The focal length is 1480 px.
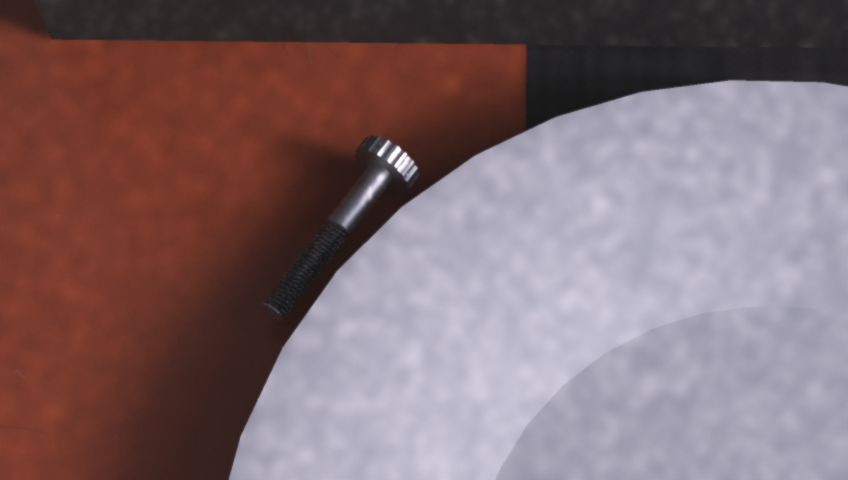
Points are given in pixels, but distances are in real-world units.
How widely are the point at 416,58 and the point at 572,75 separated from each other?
3.6 cm

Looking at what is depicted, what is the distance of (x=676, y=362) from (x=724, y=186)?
0.128 feet

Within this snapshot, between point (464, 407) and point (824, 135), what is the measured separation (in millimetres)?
96

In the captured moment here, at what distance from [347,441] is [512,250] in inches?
2.06

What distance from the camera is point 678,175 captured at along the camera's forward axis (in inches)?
12.18

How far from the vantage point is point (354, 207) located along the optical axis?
1.018 ft

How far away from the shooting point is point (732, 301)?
305mm

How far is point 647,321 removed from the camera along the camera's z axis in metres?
0.303

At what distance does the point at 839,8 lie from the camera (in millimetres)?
323

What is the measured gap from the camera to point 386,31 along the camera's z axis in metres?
0.335

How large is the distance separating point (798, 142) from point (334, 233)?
0.100 meters

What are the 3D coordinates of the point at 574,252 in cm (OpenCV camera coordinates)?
(3.1, 0.3, 30.4)

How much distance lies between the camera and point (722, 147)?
12.24 inches

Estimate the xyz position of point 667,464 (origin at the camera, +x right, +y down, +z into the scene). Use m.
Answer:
(0.048, 0.044, 0.291)

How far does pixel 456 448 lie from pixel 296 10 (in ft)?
0.347

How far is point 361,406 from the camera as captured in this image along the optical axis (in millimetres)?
288

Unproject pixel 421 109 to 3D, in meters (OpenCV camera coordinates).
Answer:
(-0.001, -0.029, 0.332)

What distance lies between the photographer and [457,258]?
0.987ft
